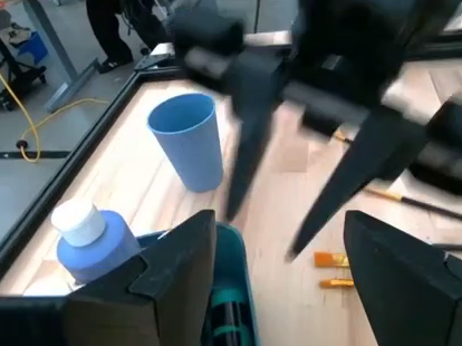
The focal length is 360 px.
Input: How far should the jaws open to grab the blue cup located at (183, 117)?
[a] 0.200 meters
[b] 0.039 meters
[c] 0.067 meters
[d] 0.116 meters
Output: c
